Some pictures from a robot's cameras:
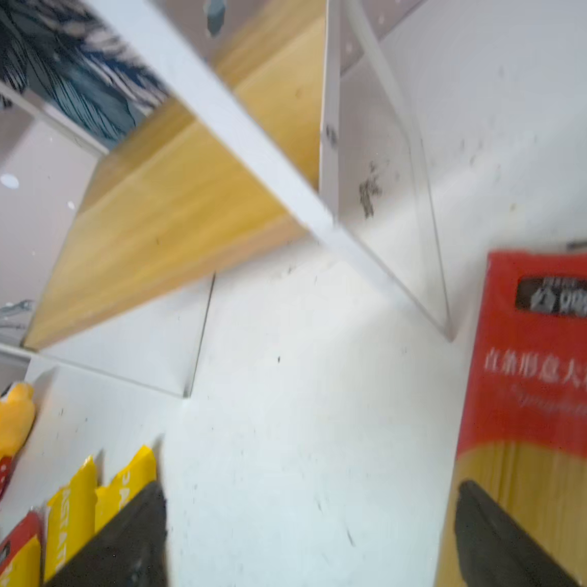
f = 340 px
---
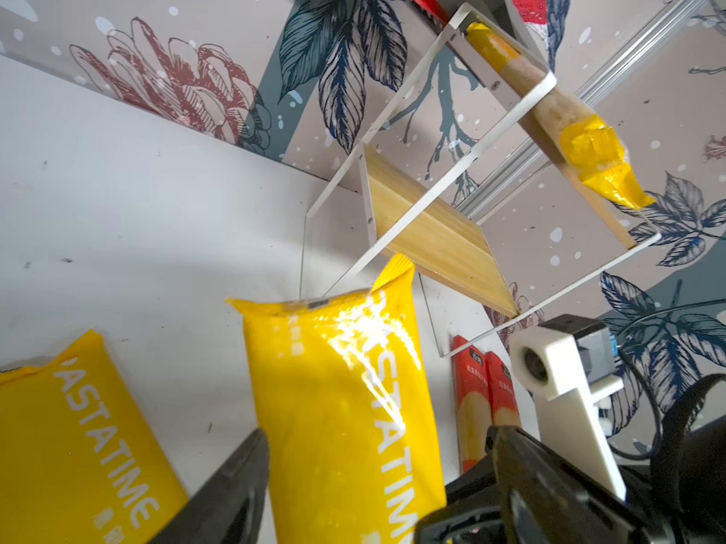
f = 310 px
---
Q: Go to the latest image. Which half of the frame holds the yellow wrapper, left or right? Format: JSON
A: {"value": "left"}
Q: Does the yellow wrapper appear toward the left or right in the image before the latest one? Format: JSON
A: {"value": "left"}
